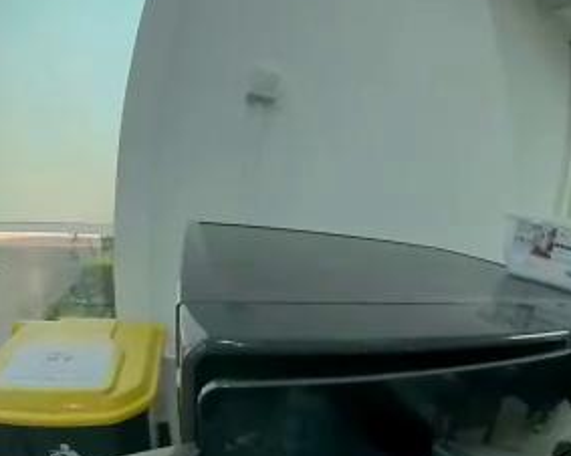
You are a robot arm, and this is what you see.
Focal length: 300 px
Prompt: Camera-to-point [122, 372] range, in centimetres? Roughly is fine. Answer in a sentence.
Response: Point [122, 372] has a depth from the camera of 53 centimetres.

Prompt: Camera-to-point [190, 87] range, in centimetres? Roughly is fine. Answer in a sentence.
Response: Point [190, 87] has a depth from the camera of 85 centimetres.

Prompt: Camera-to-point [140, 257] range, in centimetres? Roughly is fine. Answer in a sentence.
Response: Point [140, 257] has a depth from the camera of 84 centimetres.

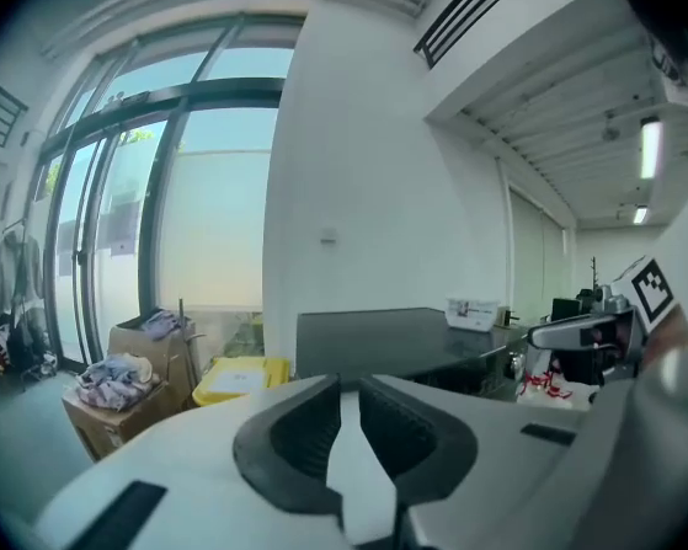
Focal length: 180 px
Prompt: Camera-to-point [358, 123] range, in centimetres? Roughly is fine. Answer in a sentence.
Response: Point [358, 123] has a depth from the camera of 113 centimetres.

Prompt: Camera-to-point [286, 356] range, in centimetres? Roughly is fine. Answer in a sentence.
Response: Point [286, 356] has a depth from the camera of 102 centimetres.

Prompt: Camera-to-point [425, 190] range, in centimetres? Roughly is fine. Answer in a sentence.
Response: Point [425, 190] has a depth from the camera of 128 centimetres.

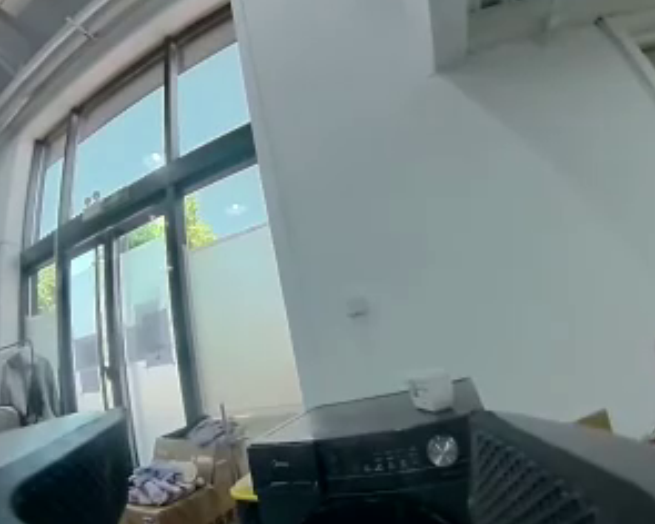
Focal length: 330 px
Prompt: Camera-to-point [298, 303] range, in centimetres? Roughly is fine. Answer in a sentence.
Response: Point [298, 303] has a depth from the camera of 176 centimetres.

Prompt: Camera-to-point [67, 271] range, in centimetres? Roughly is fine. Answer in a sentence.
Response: Point [67, 271] has a depth from the camera of 309 centimetres.

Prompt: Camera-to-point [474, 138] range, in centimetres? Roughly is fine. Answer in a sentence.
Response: Point [474, 138] has a depth from the camera of 162 centimetres.

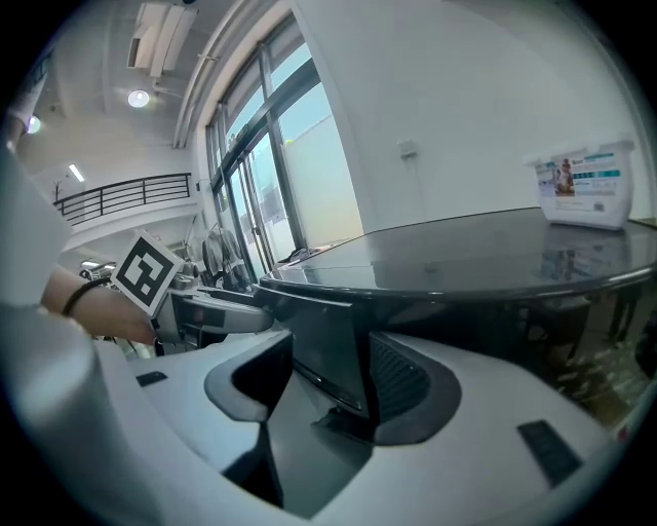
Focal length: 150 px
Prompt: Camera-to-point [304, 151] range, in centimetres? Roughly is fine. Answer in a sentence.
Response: Point [304, 151] has a depth from the camera of 150 centimetres.

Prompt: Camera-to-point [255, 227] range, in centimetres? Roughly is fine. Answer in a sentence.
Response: Point [255, 227] has a depth from the camera of 243 centimetres.

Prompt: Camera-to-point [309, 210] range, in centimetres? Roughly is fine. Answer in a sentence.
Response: Point [309, 210] has a depth from the camera of 169 centimetres.

